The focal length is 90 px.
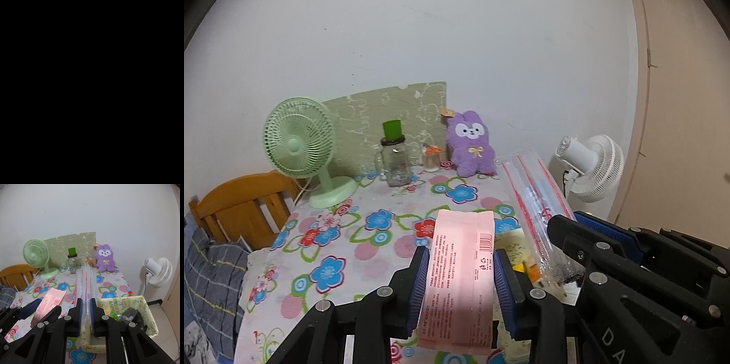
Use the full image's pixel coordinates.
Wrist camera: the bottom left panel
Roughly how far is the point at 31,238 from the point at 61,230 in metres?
0.306

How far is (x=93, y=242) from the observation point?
669mm

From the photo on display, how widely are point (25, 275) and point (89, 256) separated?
72.4 cm

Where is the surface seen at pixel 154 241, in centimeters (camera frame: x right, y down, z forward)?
(62.8, -32.3, 62.6)

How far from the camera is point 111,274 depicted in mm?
586

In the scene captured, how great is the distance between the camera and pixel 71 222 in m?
0.586

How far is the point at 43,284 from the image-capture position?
55.0 cm

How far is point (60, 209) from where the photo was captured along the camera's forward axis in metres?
0.525

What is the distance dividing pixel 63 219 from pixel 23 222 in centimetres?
41.5

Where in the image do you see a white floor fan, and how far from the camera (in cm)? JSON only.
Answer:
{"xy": [158, 272], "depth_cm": 55.2}

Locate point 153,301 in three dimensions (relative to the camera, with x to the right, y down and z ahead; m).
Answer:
(0.993, 0.405, 1.016)

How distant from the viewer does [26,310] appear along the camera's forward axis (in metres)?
0.102

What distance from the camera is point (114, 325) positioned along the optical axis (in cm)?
6.5

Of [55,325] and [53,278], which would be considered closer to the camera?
[55,325]

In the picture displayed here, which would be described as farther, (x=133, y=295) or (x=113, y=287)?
(x=133, y=295)

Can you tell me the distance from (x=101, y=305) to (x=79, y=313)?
0.201 metres

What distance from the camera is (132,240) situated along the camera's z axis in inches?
25.52

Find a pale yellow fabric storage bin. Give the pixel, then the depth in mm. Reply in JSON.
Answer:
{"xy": [148, 309], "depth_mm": 198}

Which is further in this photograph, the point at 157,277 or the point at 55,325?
the point at 157,277
